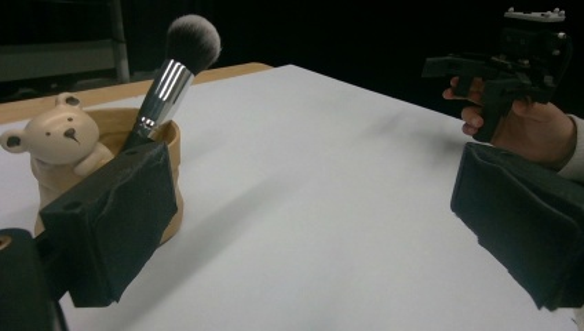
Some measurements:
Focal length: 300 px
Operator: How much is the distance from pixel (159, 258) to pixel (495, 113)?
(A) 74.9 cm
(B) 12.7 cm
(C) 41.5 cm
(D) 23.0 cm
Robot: (C)
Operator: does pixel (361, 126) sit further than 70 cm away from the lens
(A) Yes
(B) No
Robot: (B)
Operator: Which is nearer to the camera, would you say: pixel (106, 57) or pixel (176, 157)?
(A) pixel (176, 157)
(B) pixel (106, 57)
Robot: (A)
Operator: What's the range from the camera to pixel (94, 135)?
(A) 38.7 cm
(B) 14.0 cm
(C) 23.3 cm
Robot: (B)
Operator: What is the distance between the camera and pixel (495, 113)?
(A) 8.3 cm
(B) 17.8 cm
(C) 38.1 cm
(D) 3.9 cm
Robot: (C)
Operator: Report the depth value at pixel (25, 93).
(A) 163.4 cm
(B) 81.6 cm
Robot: (A)
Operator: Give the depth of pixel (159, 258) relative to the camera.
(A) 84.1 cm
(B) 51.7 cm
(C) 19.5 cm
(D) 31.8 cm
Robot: (C)
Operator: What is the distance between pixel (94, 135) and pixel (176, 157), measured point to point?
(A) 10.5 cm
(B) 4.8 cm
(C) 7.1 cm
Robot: (B)
